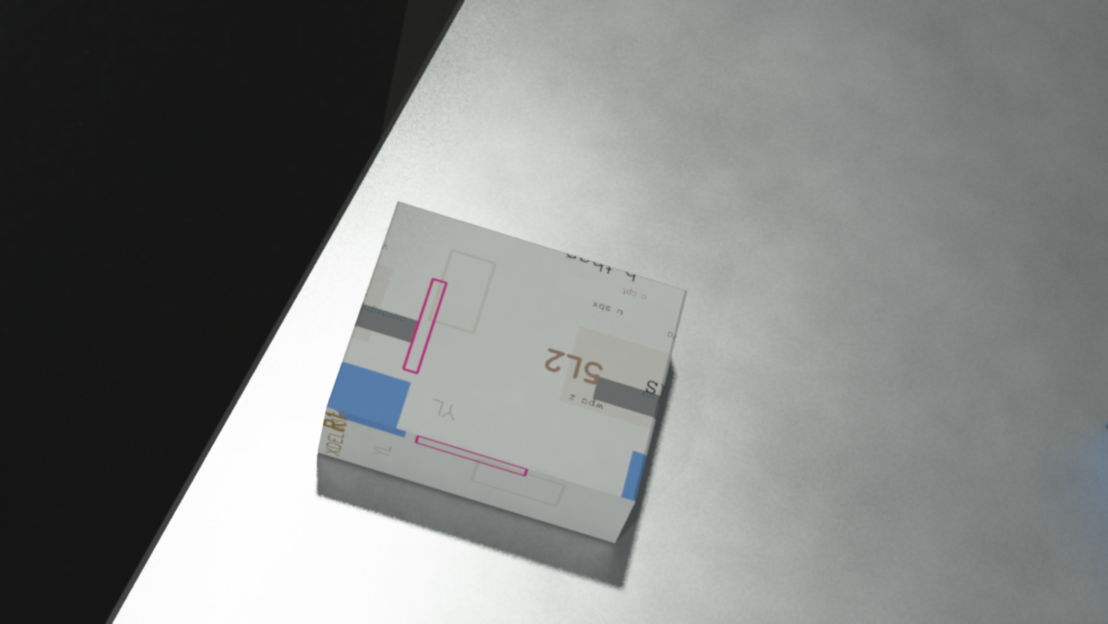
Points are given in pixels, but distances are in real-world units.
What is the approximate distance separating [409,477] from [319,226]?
69.4 centimetres

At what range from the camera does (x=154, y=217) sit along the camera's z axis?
0.866m

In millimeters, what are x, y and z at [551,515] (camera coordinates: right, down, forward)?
(-1, 54, 568)

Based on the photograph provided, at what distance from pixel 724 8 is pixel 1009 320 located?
13.4cm

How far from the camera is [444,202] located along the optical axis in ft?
2.032

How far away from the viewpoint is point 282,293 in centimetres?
122.7

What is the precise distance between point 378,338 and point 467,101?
107mm

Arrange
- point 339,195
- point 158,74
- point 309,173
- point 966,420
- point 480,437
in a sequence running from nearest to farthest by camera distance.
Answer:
point 480,437 < point 966,420 < point 158,74 < point 309,173 < point 339,195

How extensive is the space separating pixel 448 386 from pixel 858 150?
17.1cm

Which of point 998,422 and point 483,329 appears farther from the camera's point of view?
point 998,422

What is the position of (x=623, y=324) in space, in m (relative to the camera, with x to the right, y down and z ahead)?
(0.019, 0.003, 0.577)

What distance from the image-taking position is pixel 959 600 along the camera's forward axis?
0.583m

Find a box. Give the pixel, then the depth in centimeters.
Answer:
[504,372], 56.3 centimeters

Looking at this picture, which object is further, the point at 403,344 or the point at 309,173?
the point at 309,173

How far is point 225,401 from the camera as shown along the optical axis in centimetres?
119.7

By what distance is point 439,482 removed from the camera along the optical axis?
1.862 feet

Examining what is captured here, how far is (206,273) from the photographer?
1.007m

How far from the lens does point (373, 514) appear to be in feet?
1.852
